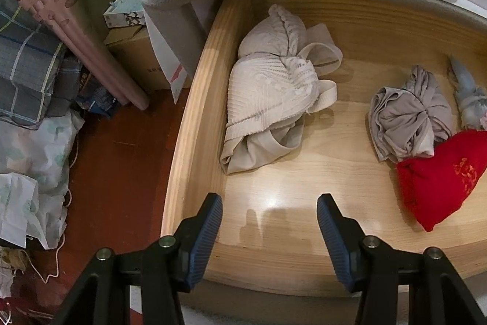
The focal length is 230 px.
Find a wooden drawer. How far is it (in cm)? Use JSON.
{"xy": [269, 245], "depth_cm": 18.5}
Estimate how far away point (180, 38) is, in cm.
17.1
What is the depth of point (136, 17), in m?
0.43
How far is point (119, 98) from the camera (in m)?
0.58
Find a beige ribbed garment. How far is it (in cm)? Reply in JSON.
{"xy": [275, 85], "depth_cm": 16.9}
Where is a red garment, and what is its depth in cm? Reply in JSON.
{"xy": [436, 184], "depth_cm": 14.0}
